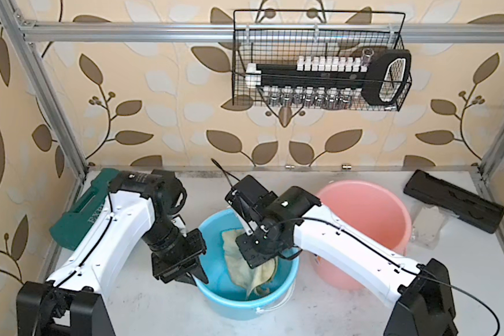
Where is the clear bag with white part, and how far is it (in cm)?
(426, 232), 103.9 cm
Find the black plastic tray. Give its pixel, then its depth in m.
(485, 214), 1.093 m
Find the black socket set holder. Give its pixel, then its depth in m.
(381, 75), 0.847 m
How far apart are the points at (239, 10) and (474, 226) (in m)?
0.775
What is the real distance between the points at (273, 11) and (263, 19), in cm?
2.6
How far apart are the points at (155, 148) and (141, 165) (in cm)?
8.3
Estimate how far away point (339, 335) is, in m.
0.920
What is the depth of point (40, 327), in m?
0.469
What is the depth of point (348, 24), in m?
0.931
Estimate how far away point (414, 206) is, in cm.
113.5
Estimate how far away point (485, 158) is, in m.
1.233
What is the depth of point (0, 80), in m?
0.910
